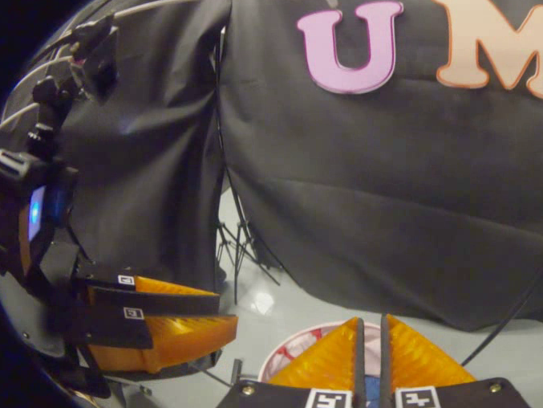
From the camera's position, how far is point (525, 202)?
365 millimetres

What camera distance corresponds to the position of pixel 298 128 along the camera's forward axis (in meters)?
0.741

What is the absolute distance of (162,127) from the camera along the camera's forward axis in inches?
30.96

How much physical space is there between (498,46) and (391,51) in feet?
0.819

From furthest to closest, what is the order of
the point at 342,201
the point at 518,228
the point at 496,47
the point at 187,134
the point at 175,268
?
1. the point at 175,268
2. the point at 187,134
3. the point at 342,201
4. the point at 518,228
5. the point at 496,47

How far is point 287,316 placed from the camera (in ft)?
3.923

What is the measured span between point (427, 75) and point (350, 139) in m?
0.282

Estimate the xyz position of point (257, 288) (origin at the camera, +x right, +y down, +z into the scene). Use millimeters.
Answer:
(-110, 536, 1401)

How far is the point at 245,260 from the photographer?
5.150ft

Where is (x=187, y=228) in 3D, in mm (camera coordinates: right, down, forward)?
(-353, 103, 1001)

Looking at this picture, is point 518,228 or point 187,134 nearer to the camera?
point 518,228

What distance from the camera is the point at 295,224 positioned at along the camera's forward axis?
924 mm

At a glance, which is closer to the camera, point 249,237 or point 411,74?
point 411,74

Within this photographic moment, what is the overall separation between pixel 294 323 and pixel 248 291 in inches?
14.21

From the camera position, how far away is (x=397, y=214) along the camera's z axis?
0.633m

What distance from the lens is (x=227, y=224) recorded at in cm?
123.9

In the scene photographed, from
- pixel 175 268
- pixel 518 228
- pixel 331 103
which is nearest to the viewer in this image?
pixel 518 228

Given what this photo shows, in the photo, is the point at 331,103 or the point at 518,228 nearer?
the point at 518,228

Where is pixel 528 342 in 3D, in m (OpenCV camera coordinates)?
(1.007, 0.703, 0.495)

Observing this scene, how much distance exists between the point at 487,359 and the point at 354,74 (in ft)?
4.222

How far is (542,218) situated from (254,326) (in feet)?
4.403

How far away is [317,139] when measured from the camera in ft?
2.333

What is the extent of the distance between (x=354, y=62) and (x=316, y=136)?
0.871 feet
